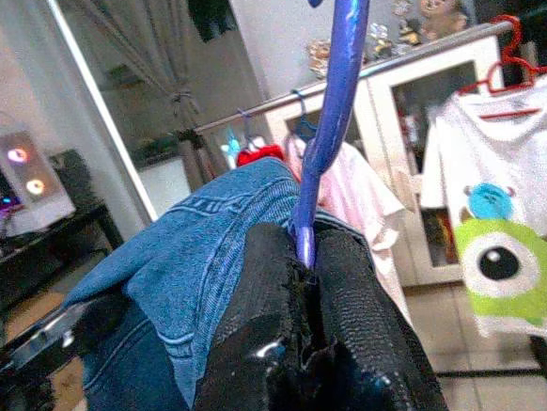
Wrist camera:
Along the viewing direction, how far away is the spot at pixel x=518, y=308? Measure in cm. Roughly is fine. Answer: roughly 84 centimetres
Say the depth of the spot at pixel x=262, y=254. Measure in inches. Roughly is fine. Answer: roughly 3 inches
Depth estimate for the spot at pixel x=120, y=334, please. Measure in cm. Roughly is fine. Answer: roughly 25 centimetres
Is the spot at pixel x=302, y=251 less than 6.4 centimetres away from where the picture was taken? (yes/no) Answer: no
